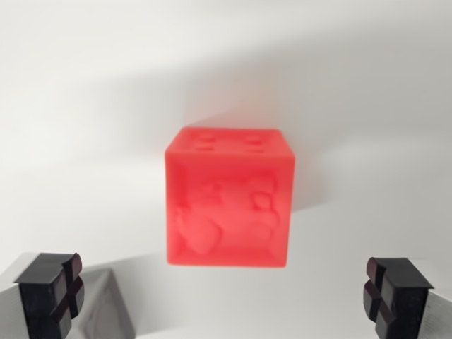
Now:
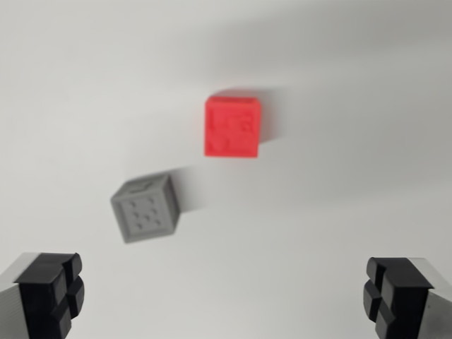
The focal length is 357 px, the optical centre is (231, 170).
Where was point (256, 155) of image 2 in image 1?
[283, 264]
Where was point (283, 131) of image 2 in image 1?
[330, 191]
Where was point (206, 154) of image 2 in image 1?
[173, 261]
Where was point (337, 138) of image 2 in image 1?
[434, 203]
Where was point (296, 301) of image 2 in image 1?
out of view
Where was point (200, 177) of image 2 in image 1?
[171, 274]
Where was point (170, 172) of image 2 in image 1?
[113, 266]
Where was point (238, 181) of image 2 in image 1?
[242, 280]
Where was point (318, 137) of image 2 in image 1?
[399, 201]
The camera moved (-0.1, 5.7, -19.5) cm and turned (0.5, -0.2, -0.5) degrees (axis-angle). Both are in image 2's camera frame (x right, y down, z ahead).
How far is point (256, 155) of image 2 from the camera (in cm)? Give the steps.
Same point in image 1: (283, 264)
Lens distortion: small
With the camera's turn undone = (283, 264) rotated by (-0.5, 0.2, 0.5) degrees = (284, 268)
Disparity in y = 268 - 155 = 113 px
Pixels from centre = 268 - 170 = 98 px
Depth = (focal length · move down - pixels from centre · move ahead) / disparity = (357 · 5.7 - 98 · (-19.5)) / 113 = (2034.9 - (-1911)) / 113 = 3945.9 / 113 = 34.9 cm
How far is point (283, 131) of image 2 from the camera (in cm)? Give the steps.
Same point in image 1: (330, 191)
Lens distortion: small
With the camera's turn undone = (330, 191) rotated by (-0.5, 0.2, 0.5) degrees = (331, 195)
Disparity in y = 195 - 131 = 64 px
Pixels from centre = 195 - 170 = 25 px
Depth = (focal length · move down - pixels from centre · move ahead) / disparity = (357 · 5.7 - 25 · (-19.5)) / 64 = (2034.9 - (-487.5)) / 64 = 2522.4 / 64 = 39.4 cm
